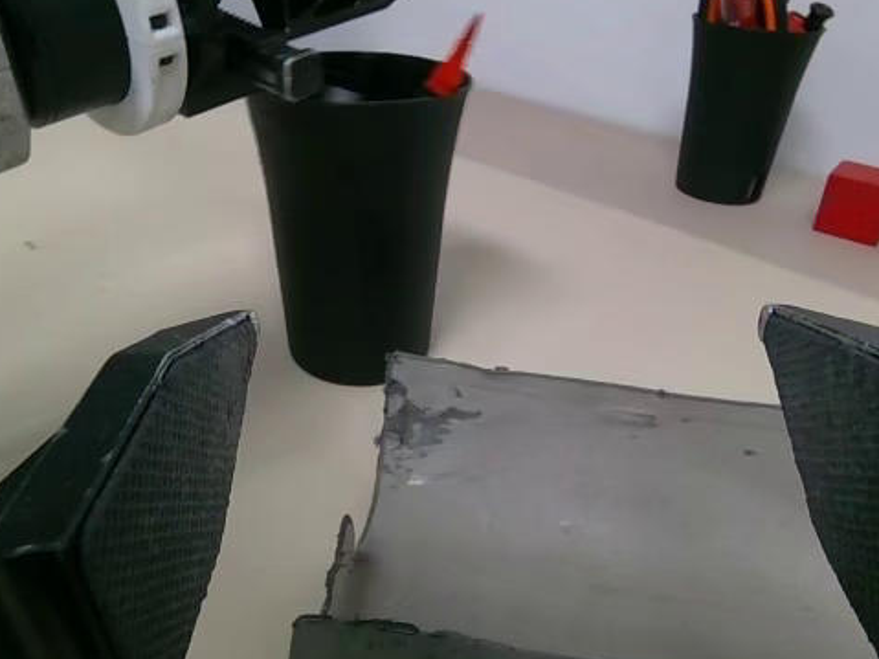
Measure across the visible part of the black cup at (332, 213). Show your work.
Physical span ≈ 6.1 cm
Edges: (268, 204), (440, 230)
Apparent span = √((440 - 268)² + (230 - 204)²) = 174 px
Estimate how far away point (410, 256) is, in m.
0.252
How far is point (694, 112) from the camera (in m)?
0.483
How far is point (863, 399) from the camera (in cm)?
7.8
